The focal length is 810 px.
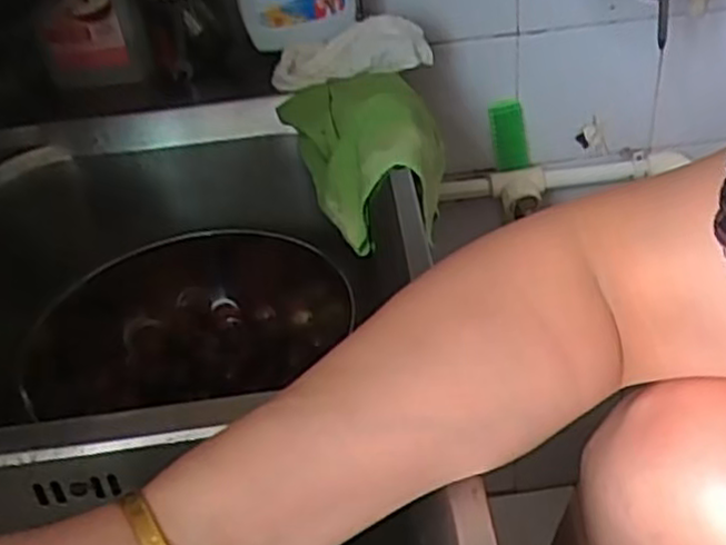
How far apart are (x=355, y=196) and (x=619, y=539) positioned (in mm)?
322

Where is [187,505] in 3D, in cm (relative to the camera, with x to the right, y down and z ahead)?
(-6.2, 8.2, 28.9)

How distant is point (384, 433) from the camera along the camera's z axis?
0.314m

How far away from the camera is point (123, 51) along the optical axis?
0.734 meters

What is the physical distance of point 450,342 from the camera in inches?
13.03

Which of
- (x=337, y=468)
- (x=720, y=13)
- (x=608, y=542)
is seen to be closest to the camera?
(x=337, y=468)

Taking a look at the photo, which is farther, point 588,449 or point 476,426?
point 588,449

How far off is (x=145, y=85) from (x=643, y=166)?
51.6 centimetres

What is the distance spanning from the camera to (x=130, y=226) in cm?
71.2

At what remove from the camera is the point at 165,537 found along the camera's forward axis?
282 millimetres

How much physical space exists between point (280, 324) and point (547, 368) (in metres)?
0.372

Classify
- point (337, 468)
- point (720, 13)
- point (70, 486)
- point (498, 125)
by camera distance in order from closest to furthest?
point (337, 468), point (70, 486), point (720, 13), point (498, 125)

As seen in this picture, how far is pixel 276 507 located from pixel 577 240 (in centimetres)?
17.0

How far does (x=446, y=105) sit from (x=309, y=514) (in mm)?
562

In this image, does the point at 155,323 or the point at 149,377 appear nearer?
the point at 149,377

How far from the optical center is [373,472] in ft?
1.036

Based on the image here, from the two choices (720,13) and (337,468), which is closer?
(337,468)

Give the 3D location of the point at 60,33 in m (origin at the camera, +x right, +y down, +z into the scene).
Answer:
(-0.264, -0.209, 0.725)

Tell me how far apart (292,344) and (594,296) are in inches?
13.30

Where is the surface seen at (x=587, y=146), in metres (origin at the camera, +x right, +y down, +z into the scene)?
(0.245, -0.137, 0.870)

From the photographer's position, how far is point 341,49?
0.717 metres

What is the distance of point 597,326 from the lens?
33.8 cm

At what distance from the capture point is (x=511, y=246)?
14.07 inches
